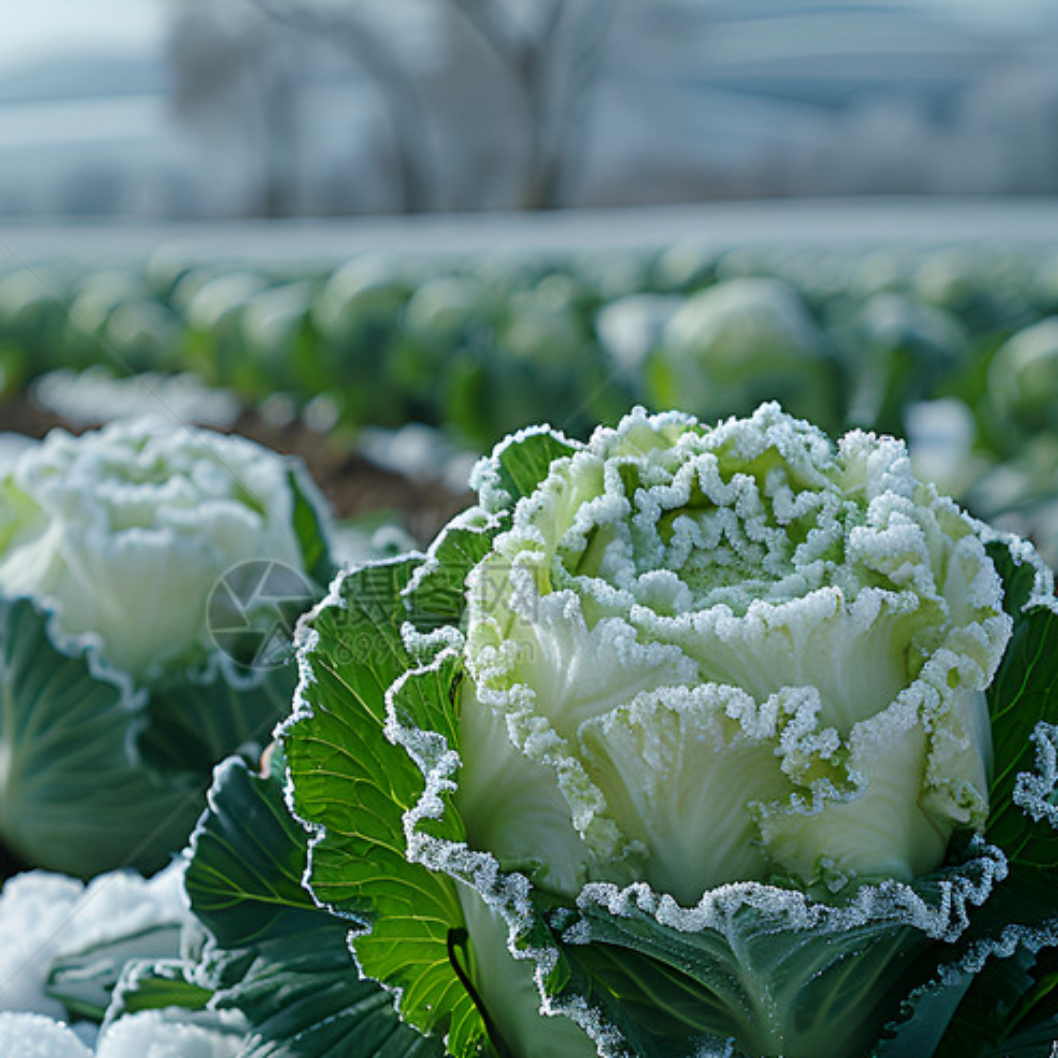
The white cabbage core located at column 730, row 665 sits 26 inches from the camera.
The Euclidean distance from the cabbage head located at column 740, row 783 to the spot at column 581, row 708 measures 2 inches.
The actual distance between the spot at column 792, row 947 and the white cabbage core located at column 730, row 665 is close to 4 inches.
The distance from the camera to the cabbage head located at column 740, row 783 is 27 inches.
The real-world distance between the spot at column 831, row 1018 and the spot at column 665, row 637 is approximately 6 inches.
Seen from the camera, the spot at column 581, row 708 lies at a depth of 27 inches.
